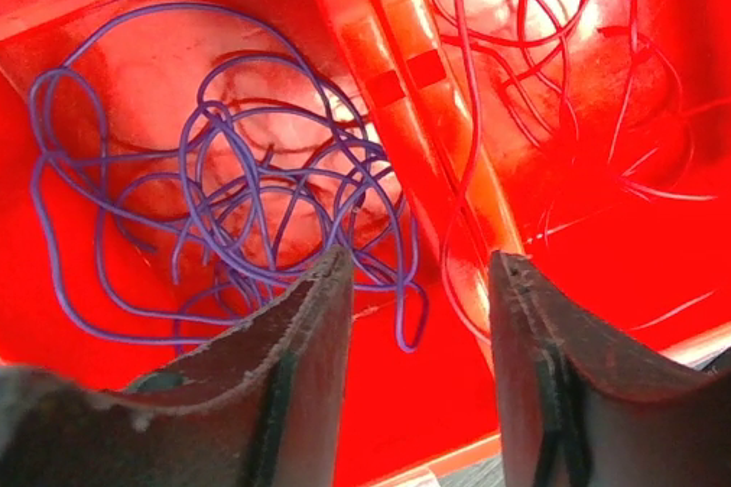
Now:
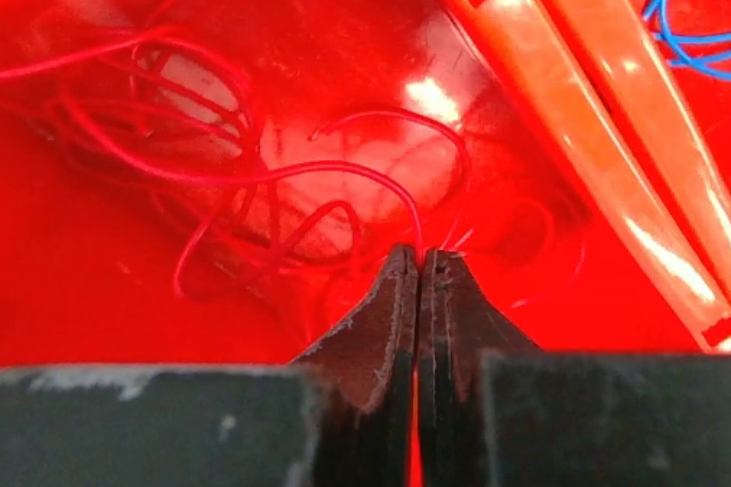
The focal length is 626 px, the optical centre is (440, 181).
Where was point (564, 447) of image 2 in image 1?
on the gripper
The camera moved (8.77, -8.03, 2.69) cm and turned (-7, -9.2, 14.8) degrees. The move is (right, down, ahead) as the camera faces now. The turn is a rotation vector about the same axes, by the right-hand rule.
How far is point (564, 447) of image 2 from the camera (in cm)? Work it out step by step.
Match in image 1: it moves with the camera, so can't triangulate
Depth by eye: about 3.1 cm
